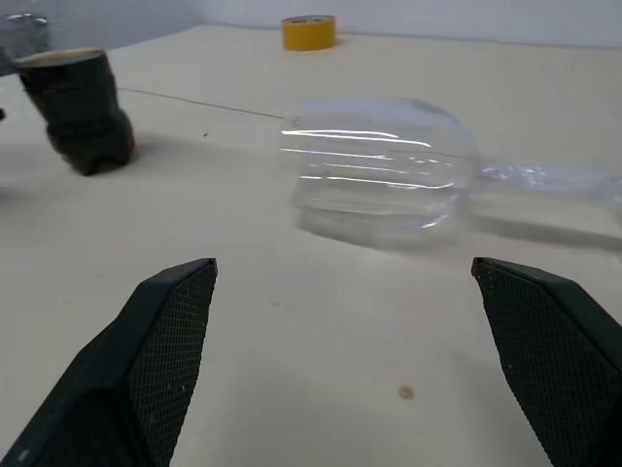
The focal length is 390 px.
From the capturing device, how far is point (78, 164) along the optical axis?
28.1 cm

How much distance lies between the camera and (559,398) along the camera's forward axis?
2.70 inches

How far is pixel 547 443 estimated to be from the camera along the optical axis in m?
0.071

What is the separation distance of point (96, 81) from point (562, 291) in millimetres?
294

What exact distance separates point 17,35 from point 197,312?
1004 mm

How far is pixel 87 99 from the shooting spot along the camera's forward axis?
0.859ft

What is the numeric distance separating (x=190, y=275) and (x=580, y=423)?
7.8cm

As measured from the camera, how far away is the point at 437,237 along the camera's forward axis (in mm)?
203

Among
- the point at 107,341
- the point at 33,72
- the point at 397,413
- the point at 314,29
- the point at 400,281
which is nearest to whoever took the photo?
the point at 107,341

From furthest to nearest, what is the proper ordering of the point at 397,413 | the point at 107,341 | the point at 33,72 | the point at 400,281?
the point at 33,72, the point at 400,281, the point at 397,413, the point at 107,341

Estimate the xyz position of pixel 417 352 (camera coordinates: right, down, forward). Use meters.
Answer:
(0.042, 0.045, 0.144)

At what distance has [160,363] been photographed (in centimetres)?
6.7

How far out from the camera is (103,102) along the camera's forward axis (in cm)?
27.0

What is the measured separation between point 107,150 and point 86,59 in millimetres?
62

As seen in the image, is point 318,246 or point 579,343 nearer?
point 579,343

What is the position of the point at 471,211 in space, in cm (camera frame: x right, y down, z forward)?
(9.5, -1.3, 21.7)

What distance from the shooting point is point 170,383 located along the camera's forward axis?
0.230 ft

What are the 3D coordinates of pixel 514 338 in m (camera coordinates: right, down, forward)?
(0.046, 0.023, 0.083)

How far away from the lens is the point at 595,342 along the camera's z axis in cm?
6.1

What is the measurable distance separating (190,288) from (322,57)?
51.3 cm

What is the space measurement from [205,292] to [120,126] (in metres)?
0.243

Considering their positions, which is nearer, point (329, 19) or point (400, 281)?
point (400, 281)

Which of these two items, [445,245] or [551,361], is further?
[445,245]
